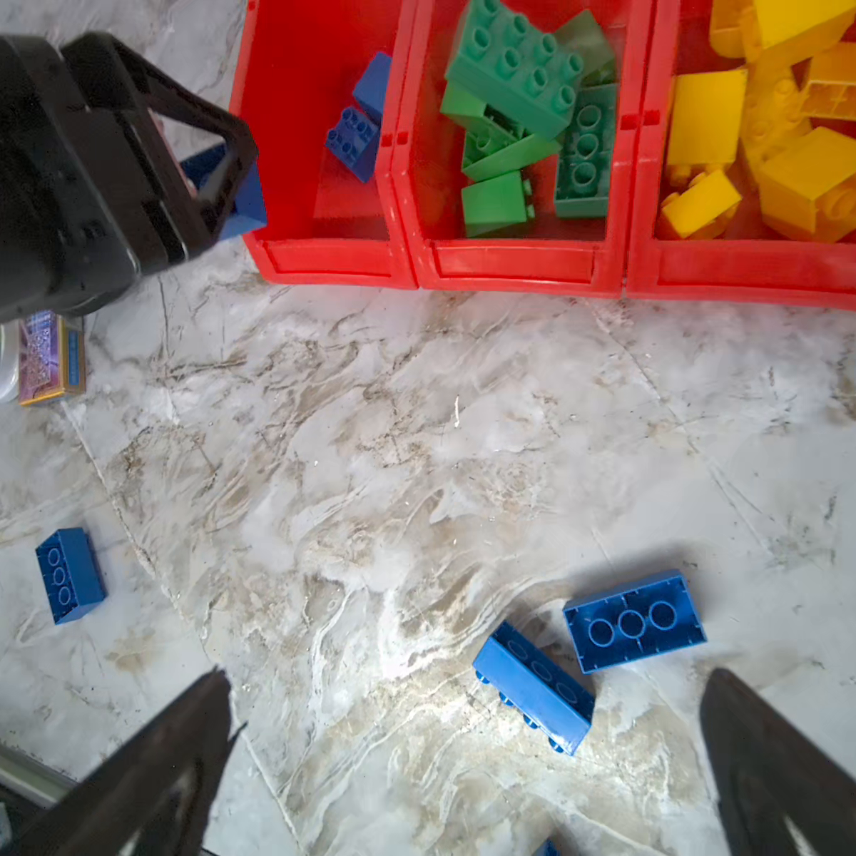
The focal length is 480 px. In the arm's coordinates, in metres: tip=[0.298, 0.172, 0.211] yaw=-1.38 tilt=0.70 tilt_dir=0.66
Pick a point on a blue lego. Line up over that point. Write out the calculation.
Blue lego: pixel (636, 622)
Spot straight below the gripper: (584, 567)
Offset right in the image ≈ 0.028 m
Offset up in the image ≈ -0.024 m
Image right, in the arm's axes = (cos(yaw), sin(yaw)) = (cos(-1.38), sin(-1.38)) = (0.190, -0.982)
Image up, in the arm's axes = (-sin(yaw), cos(yaw)) = (0.982, 0.190)
Move = offset right · image right + offset up · image up = 0.028 · (0.190, -0.982) + (-0.024) · (0.982, 0.190) = (-0.018, -0.032) m
Target = tip + move = (0.298, 0.172) + (-0.018, -0.032) = (0.280, 0.140) m
Distance to move = √((-0.018)² + (-0.032)²) = 0.037 m
Already lined up (within 0.02 m)? 0.037 ≥ 0.02, so no
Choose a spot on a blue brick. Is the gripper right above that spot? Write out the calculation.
Blue brick: pixel (75, 590)
Spot straight below the gripper: (584, 567)
Offset right in the image ≈ -0.389 m
Offset up in the image ≈ -0.028 m
Image right, in the arm's axes = (cos(yaw), sin(yaw)) = (cos(-1.38), sin(-1.38)) = (0.190, -0.982)
Image up, in the arm's axes = (-sin(yaw), cos(yaw)) = (0.982, 0.190)
Move = offset right · image right + offset up · image up = -0.389 · (0.190, -0.982) + (-0.028) · (0.982, 0.190) = (-0.101, 0.377) m
Target = tip + move = (0.298, 0.172) + (-0.101, 0.377) = (0.197, 0.549) m
Distance to move = √((-0.101)² + 0.377²) = 0.390 m
Lined up (within 0.02 m)? 0.390 ≥ 0.02, so no
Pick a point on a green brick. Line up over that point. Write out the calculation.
Green brick: pixel (588, 140)
Spot straight below the gripper: (584, 567)
Offset right in the image ≈ 0.016 m
Offset up in the image ≈ 0.226 m
Image right, in the arm's axes = (cos(yaw), sin(yaw)) = (cos(-1.38), sin(-1.38)) = (0.190, -0.982)
Image up, in the arm's axes = (-sin(yaw), cos(yaw)) = (0.982, 0.190)
Move = offset right · image right + offset up · image up = 0.016 · (0.190, -0.982) + 0.226 · (0.982, 0.190) = (0.225, 0.027) m
Target = tip + move = (0.298, 0.172) + (0.225, 0.027) = (0.523, 0.199) m
Distance to move = √(0.225² + 0.027²) = 0.227 m
Already lined up (within 0.02 m)? 0.227 ≥ 0.02, so no
